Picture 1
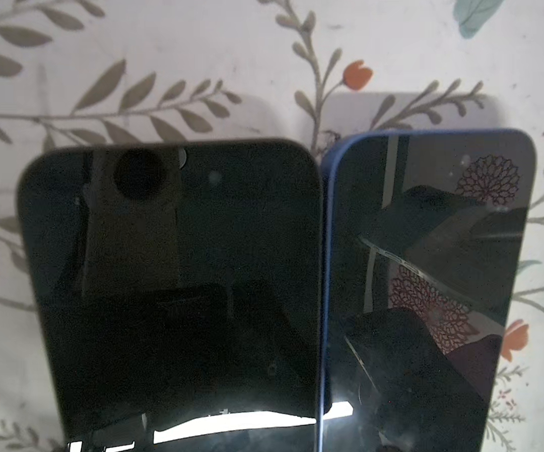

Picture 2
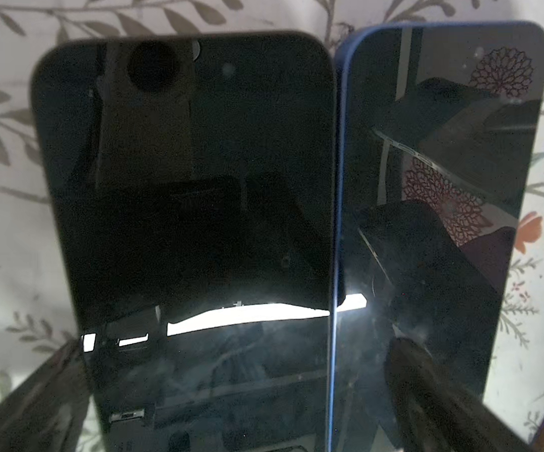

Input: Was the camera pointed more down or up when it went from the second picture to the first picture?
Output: up
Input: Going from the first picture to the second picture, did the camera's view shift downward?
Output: yes
